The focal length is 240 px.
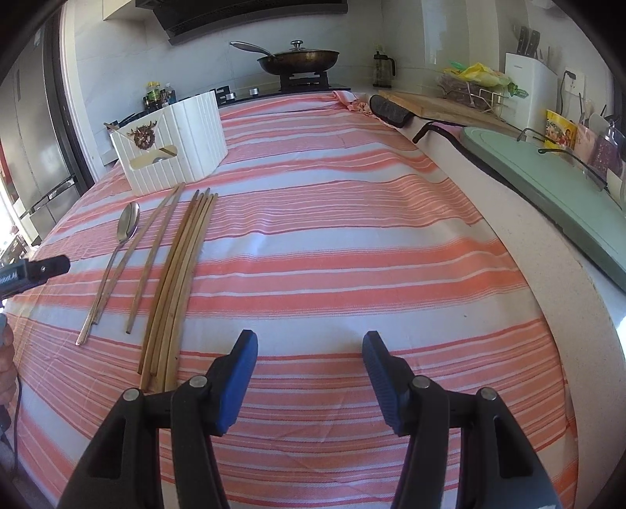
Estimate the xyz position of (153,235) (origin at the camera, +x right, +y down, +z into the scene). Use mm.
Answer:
(-170, -39, 222)

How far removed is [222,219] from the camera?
0.22 meters

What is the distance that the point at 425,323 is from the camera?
0.413 feet

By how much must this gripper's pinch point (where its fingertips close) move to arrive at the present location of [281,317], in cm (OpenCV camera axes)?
(-1.7, -0.9, 1.2)

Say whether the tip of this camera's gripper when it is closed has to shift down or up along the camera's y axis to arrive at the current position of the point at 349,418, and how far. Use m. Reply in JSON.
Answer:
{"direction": "down", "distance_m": 0.033}

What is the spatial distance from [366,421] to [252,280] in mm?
115

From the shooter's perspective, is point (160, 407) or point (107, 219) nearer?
point (160, 407)

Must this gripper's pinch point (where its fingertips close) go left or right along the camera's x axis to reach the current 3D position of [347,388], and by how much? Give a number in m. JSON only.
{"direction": "right", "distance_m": 0.018}

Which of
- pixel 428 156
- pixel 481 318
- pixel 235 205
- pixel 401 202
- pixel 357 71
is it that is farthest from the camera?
pixel 357 71

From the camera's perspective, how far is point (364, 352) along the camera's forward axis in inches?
4.44

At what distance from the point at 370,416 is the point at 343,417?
0.043 feet

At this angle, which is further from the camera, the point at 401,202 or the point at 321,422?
the point at 401,202

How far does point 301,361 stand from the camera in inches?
4.74

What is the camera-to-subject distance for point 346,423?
9.6cm

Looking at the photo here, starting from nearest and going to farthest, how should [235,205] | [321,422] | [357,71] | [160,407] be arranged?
[160,407] → [321,422] → [235,205] → [357,71]

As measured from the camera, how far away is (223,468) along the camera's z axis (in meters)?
0.08

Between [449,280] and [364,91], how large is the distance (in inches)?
28.50

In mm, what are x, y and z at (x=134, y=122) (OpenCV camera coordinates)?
(-241, -204, 217)

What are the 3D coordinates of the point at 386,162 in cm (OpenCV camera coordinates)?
(9.5, -13.2, 26.3)

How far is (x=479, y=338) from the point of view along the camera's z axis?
11.1cm

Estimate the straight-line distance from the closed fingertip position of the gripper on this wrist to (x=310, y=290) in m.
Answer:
0.03

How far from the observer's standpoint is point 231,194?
25.8cm

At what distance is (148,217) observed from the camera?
25.2cm

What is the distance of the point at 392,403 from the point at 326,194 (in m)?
0.21

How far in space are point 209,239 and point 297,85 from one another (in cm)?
83.3

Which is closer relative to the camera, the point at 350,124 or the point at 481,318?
the point at 481,318

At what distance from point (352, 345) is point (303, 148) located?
306 mm
